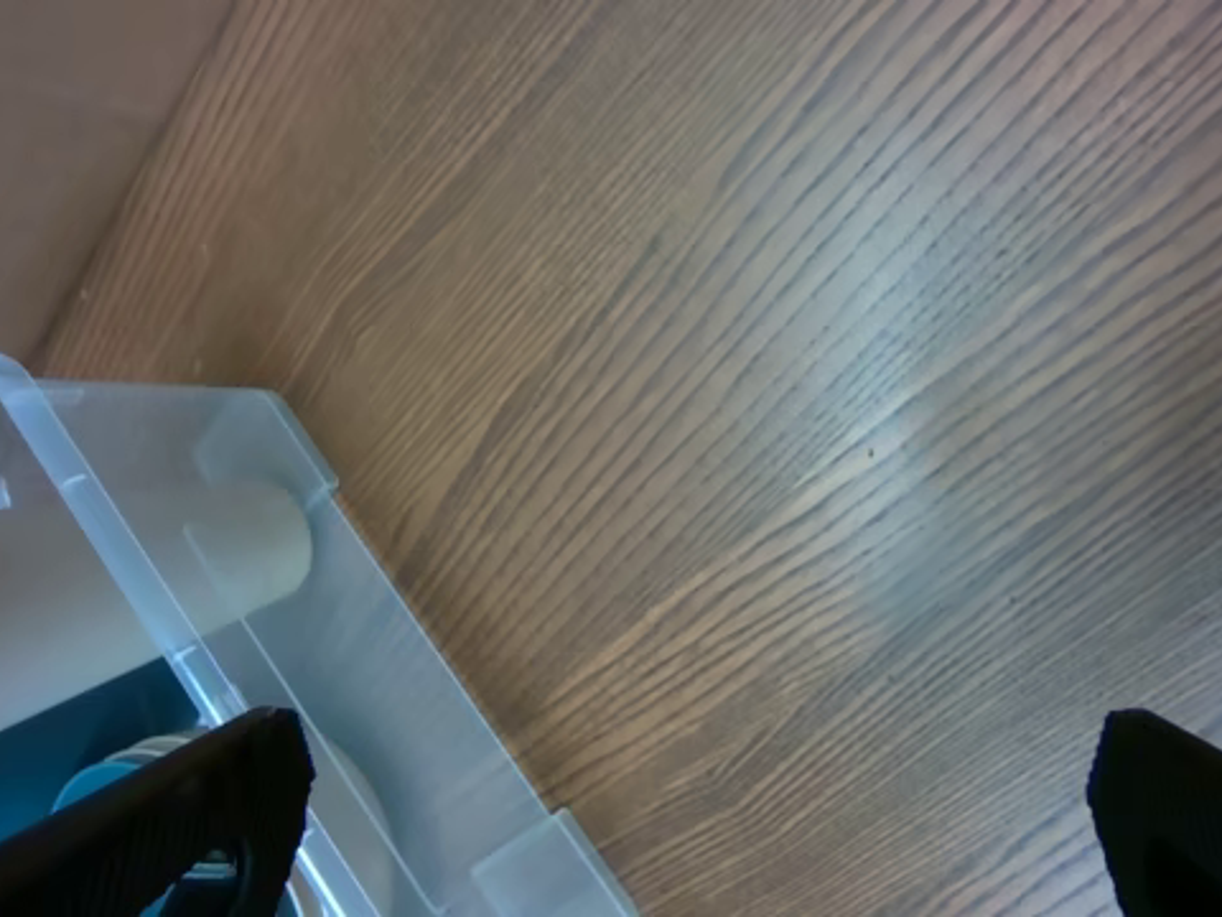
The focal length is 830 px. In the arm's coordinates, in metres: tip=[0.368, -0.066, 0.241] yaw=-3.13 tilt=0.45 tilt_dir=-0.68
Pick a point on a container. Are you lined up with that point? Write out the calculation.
Container: pixel (436, 841)
Going straight down, the gripper lands at: (910, 456)
Gap right in the picture ≈ -0.239 m
Gap up in the picture ≈ -0.225 m
Picture right, in the arm's axes = (cos(yaw), sin(yaw)) = (cos(-3.13), sin(-3.13)) = (-1.000, -0.012)
Picture up, in the arm's axes = (-sin(yaw), cos(yaw)) = (0.012, -1.000)
Move = gap right × picture right + gap up × picture up = -0.239 × (-1.000, -0.012) + (-0.225) × (0.012, -1.000) = (0.236, 0.228) m
Target = tip + move = (0.368, -0.066) + (0.236, 0.228) = (0.604, 0.162) m
Length of the move = √(0.236² + 0.228²) = 0.328 m
Lined up (within 0.02 m)? 0.328 ≥ 0.02, so no
